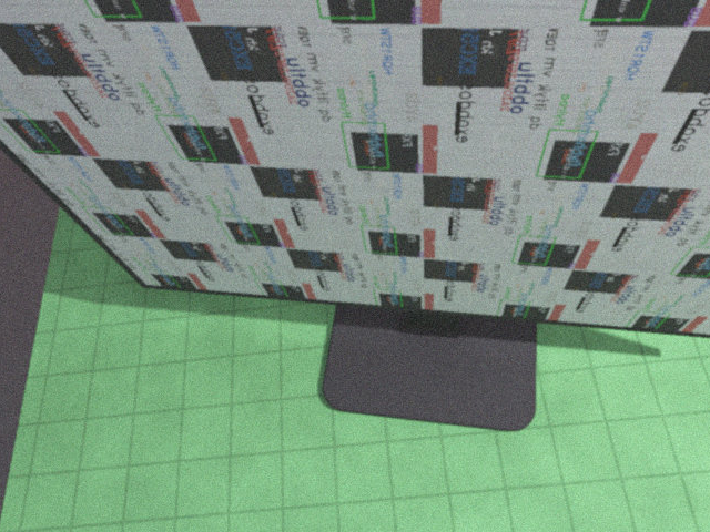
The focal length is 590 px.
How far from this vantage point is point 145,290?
708mm

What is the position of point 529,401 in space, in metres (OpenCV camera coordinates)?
(0.176, 0.137, 0.590)

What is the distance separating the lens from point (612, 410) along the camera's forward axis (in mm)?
587

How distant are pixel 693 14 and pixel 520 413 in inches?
16.98

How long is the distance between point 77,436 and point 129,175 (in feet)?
1.210

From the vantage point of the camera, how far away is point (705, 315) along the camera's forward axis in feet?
1.548

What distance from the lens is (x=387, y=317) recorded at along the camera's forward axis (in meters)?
0.647

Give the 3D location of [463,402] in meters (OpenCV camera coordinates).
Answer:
(0.110, 0.139, 0.596)

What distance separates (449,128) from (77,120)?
224 millimetres

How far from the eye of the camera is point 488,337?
0.624m

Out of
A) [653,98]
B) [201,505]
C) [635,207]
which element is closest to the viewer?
[653,98]

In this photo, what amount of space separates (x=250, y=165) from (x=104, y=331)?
1.362ft

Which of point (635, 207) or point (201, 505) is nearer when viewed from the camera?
point (635, 207)

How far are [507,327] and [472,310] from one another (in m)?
0.115

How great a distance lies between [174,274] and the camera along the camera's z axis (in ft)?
1.810

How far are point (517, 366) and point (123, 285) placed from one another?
47.1cm

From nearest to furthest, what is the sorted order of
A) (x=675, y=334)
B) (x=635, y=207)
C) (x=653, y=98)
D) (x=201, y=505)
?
(x=653, y=98), (x=635, y=207), (x=675, y=334), (x=201, y=505)

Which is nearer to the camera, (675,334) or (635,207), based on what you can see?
(635,207)

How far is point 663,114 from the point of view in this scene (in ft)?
0.931

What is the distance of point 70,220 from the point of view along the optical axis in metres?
0.769

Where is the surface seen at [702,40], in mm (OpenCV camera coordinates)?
(144, -94, 243)

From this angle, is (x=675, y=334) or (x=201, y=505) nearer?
(x=675, y=334)

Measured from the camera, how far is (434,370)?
61.5cm
